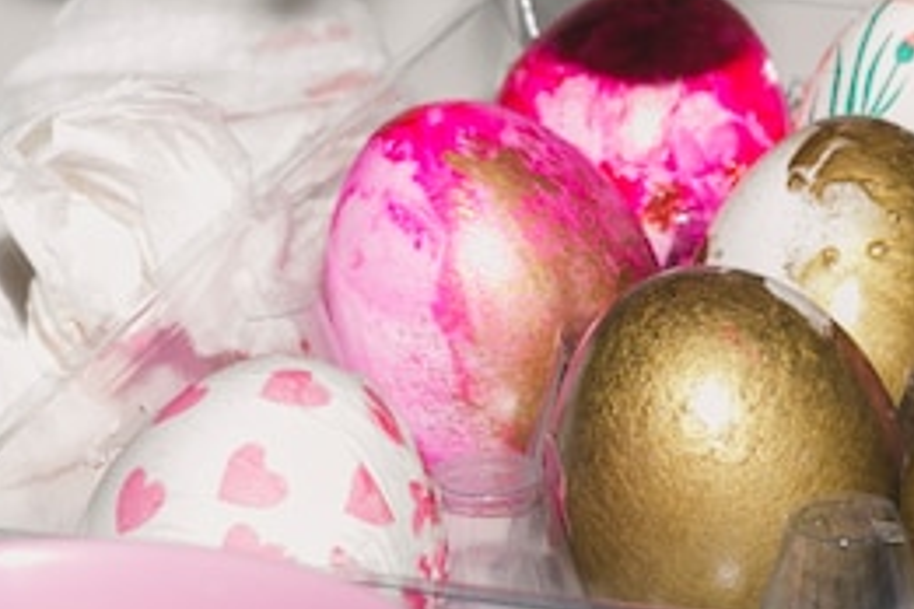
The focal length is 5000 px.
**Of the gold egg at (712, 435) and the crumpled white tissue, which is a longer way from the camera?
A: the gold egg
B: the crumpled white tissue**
B

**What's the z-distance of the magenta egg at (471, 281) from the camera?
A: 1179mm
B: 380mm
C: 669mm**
C

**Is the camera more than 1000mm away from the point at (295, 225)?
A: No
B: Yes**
A

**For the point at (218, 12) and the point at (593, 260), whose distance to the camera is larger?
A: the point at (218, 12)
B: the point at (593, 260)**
A

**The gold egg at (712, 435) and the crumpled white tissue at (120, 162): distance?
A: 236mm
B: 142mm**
B

